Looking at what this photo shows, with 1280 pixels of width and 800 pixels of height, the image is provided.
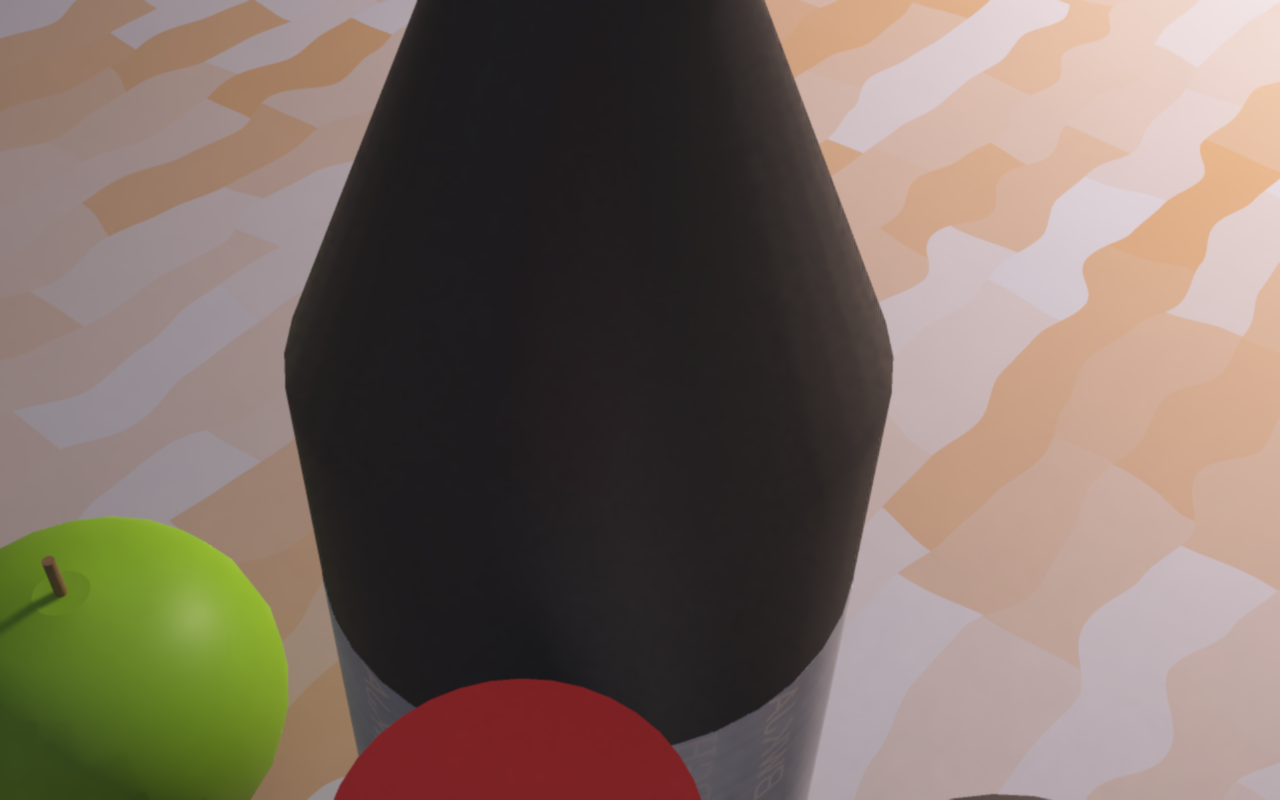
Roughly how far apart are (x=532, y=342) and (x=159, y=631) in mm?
177

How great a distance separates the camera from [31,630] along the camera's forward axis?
286mm

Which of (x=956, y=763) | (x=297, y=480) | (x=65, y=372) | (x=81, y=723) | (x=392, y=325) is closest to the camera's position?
(x=392, y=325)

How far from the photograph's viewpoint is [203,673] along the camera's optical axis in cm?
29.3

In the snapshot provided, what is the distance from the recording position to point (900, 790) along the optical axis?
1.137 ft

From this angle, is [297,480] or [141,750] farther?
[297,480]

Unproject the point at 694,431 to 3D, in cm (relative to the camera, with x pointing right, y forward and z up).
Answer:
(0.6, 15.1, -0.3)

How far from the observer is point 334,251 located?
6.40 inches

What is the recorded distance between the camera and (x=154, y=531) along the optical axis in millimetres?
312

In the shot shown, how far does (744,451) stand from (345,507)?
47 mm

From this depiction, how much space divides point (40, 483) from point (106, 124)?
0.596 feet

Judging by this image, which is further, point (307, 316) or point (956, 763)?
point (956, 763)

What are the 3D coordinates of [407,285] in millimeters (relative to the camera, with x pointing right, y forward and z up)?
(-24, 150, 12)

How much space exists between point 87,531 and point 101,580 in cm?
1.8

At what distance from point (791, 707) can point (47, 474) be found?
0.29 metres

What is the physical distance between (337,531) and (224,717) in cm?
14.2

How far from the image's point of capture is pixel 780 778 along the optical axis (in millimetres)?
206

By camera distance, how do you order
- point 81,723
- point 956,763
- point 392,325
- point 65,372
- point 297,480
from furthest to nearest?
point 65,372
point 297,480
point 956,763
point 81,723
point 392,325

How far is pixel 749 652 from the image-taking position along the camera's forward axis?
0.17 meters

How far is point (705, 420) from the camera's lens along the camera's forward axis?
0.496 feet

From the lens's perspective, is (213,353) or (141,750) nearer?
(141,750)

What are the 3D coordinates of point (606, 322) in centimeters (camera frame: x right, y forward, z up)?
(-0.3, 14.5, 0.8)

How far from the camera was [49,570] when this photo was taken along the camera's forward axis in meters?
0.28
